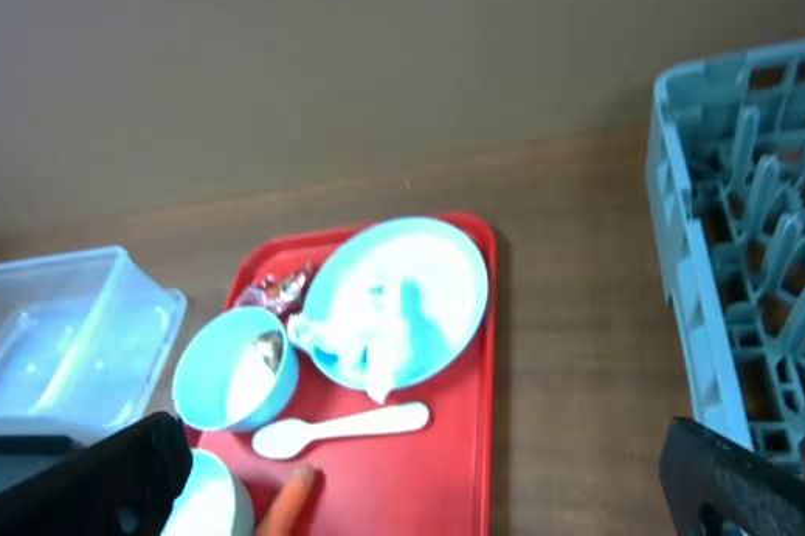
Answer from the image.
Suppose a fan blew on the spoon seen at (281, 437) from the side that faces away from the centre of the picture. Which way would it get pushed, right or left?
right
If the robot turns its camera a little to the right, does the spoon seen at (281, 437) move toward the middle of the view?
no
